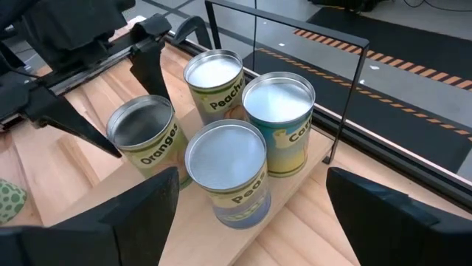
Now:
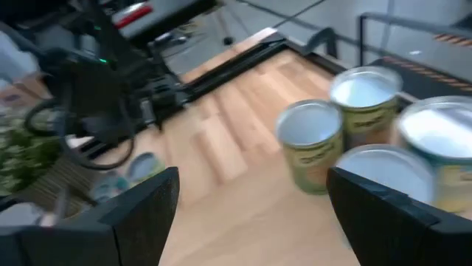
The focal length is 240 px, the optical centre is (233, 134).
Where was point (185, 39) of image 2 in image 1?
hidden
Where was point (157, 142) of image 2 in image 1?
[2, 157]
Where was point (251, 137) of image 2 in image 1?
hidden
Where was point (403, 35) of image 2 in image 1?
[272, 29]
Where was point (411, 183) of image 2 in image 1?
[250, 150]
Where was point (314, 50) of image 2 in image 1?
[185, 39]
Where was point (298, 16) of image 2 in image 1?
[179, 9]
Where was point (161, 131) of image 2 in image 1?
[6, 143]
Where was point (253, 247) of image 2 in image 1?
hidden
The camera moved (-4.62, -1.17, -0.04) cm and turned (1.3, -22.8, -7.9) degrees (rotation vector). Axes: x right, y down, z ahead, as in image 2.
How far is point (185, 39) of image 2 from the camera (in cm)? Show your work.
Match in image 1: hidden, so can't triangulate
Depth by eye ≈ 351.8 cm
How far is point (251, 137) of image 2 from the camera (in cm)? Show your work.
Match in image 1: hidden, so can't triangulate
Depth by eye ≈ 47.5 cm
